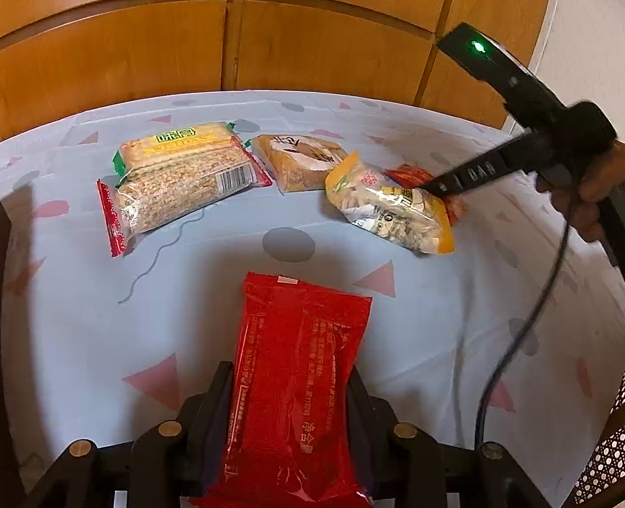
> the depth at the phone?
I can't answer that: there isn't a phone in the photo.
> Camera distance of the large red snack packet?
~9.4 cm
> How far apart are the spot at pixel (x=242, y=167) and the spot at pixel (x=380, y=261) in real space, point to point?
~10.6 cm
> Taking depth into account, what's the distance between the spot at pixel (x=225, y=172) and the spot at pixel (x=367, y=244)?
~9.9 cm
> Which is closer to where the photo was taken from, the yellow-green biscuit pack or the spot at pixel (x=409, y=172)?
the yellow-green biscuit pack
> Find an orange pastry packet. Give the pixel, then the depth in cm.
(x=301, y=158), 21.2 cm
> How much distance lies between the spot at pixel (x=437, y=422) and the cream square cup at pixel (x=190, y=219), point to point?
This photo doesn't show any cream square cup.
